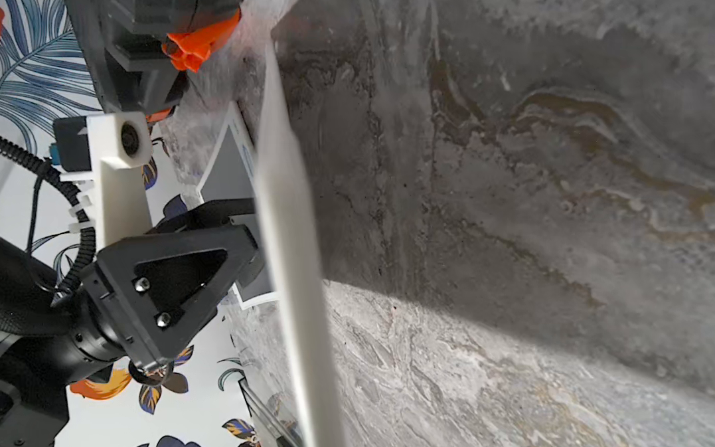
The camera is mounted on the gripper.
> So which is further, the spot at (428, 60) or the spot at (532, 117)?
the spot at (428, 60)
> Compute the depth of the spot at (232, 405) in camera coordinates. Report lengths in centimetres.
80.8 cm
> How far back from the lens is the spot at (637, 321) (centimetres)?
12.9 cm
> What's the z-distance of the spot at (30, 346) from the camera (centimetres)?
28.9 cm
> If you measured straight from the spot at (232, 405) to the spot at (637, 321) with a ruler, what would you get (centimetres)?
80.2 cm
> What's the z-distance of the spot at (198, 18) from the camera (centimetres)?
26.2 cm
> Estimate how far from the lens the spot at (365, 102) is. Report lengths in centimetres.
20.9 cm
